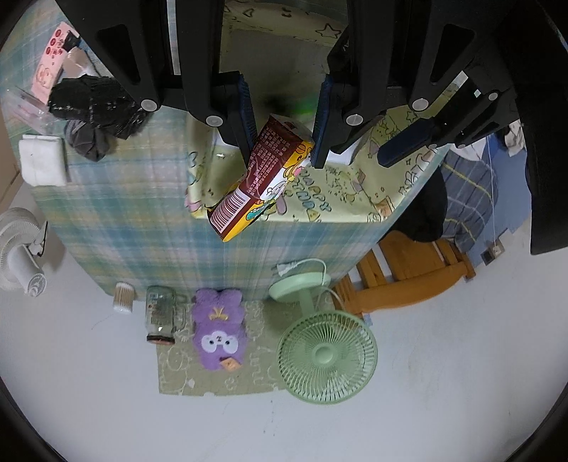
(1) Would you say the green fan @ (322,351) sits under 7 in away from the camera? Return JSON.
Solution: {"estimate": false}
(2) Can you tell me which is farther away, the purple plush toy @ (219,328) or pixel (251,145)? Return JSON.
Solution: {"estimate": "purple plush toy @ (219,328)"}
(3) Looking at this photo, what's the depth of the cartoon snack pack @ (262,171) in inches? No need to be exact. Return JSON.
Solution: {"estimate_in": 4}
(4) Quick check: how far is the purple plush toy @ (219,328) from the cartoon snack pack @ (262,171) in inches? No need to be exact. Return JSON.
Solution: {"estimate_in": 19}
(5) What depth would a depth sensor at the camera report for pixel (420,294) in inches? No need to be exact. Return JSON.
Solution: {"estimate_in": 29}
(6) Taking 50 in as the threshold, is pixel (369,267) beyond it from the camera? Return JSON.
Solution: {"estimate": false}
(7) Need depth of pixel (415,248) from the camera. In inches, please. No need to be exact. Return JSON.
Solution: {"estimate_in": 36}
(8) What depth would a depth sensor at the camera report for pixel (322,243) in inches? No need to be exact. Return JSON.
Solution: {"estimate_in": 17}
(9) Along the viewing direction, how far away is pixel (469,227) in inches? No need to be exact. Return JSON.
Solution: {"estimate_in": 34}
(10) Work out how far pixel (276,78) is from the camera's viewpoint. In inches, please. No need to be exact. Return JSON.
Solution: {"estimate_in": 7}
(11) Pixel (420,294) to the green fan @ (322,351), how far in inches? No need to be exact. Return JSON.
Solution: {"estimate_in": 24}
